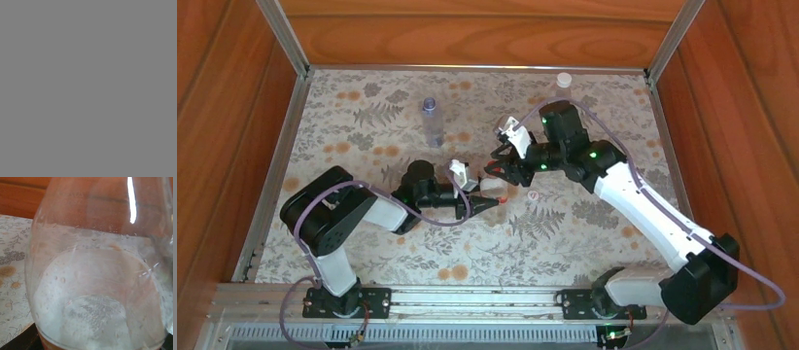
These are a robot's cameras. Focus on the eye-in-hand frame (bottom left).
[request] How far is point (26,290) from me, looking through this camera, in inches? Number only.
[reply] 10.6
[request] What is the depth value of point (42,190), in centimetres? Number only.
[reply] 58.8
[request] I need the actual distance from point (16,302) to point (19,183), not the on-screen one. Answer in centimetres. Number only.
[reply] 53.8
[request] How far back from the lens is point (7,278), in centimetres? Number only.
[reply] 29.7
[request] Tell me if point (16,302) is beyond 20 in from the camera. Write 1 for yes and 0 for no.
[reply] 0
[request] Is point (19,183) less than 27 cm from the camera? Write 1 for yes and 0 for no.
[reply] 0
